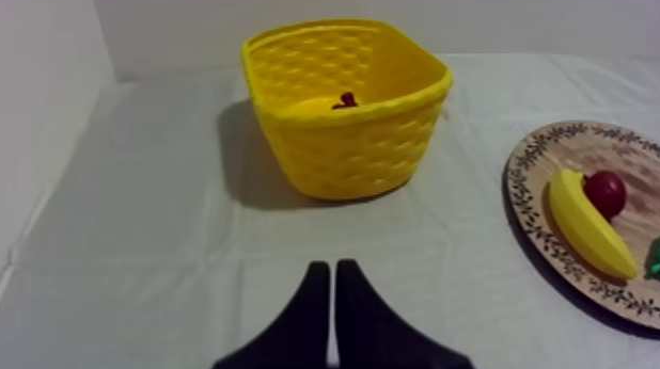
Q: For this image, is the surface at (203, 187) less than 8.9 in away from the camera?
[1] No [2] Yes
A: [1]
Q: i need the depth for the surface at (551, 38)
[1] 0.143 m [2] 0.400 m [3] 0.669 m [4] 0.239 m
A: [3]
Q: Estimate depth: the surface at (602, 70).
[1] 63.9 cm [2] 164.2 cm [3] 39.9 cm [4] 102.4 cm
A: [1]
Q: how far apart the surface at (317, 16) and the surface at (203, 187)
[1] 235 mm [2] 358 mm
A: [2]
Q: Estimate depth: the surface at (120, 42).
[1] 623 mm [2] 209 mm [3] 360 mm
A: [1]
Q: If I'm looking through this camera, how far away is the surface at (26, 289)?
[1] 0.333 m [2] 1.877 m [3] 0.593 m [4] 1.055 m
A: [1]
